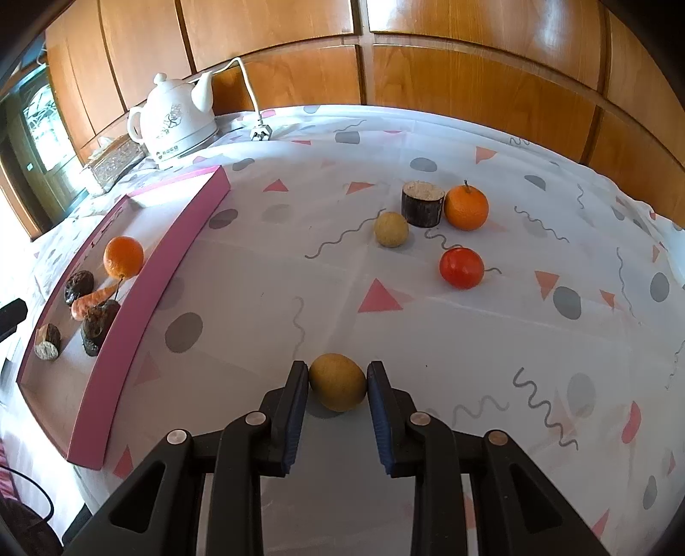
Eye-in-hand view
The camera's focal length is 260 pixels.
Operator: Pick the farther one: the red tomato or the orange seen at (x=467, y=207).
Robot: The orange
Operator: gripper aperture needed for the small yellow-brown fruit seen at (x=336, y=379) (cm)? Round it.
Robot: 2 cm
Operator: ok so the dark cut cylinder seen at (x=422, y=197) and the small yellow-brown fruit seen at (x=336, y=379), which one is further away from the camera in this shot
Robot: The dark cut cylinder
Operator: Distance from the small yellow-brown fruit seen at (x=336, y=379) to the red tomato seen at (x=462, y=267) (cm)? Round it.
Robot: 10 cm
